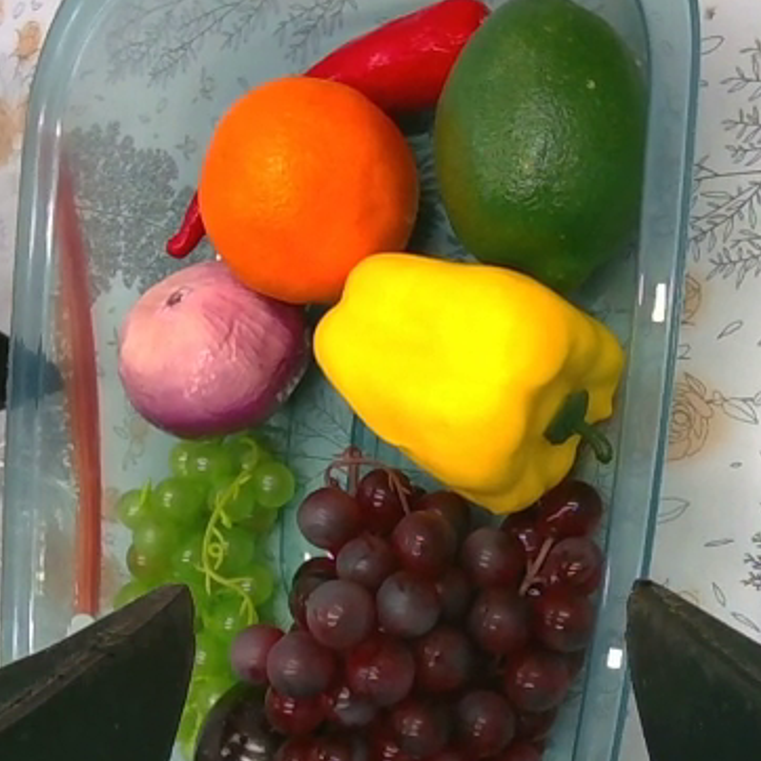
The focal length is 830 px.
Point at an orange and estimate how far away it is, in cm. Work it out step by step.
Position in the image: (312, 186)
Edges: (217, 251), (390, 121)
Size in pixels = √((390 − 217)² + (251 − 121)²) = 216 px
Physical size ≈ 7.2 cm
Distance = focal length × physical size / size in pixels = 830 × 7.2 / 216 = 27.7 cm
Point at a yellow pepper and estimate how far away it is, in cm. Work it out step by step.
Position in the image: (469, 368)
Edges: (417, 462), (534, 282)
Size in pixels = √((534 − 417)² + (462 − 282)²) = 215 px
Physical size ≈ 6.1 cm
Distance = focal length × physical size / size in pixels = 830 × 6.1 / 215 = 23.5 cm
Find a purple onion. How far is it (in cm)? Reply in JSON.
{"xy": [213, 350], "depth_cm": 29.3}
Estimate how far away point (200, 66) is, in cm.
37.4
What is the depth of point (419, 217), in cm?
31.8
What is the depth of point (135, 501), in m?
0.34
